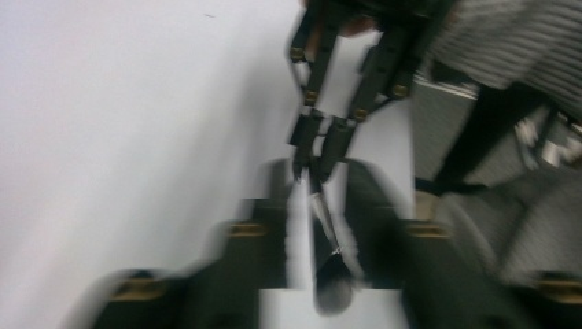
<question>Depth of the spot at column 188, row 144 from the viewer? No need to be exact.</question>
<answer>About 25cm from the camera.</answer>
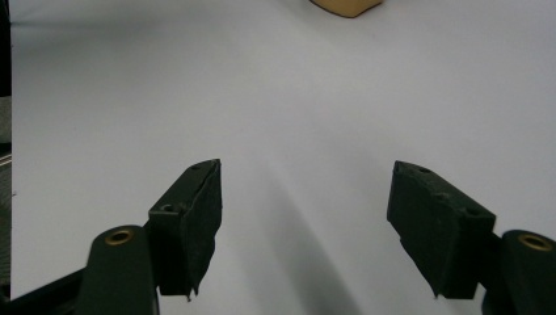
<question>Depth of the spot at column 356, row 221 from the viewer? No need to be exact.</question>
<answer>About 16cm from the camera.</answer>
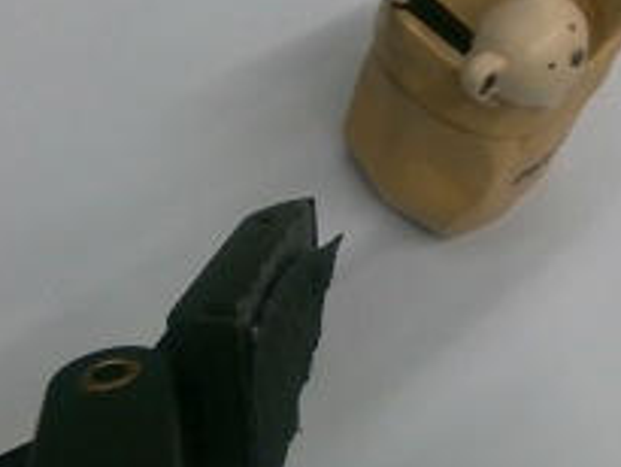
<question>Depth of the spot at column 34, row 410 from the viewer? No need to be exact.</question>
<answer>About 21cm from the camera.</answer>
